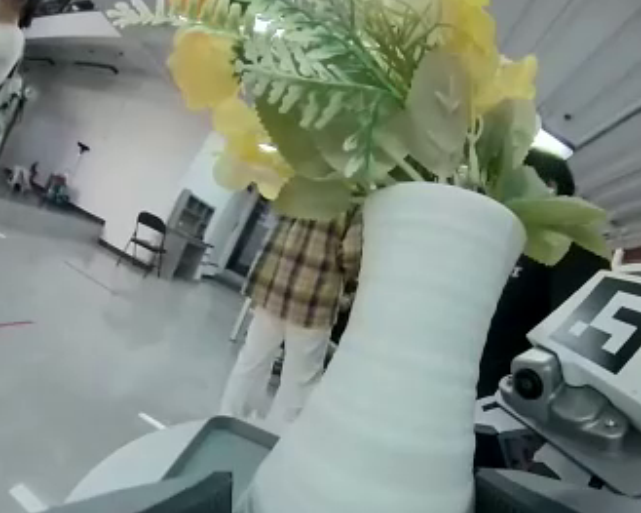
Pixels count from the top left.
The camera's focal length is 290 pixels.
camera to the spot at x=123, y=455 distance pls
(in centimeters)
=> 20.4 cm
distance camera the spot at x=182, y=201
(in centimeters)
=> 424.0 cm
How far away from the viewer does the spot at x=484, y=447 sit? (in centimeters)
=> 12.8 cm
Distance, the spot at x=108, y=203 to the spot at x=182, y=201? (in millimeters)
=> 1326 mm
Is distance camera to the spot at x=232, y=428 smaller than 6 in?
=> No
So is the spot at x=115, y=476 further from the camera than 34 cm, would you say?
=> No
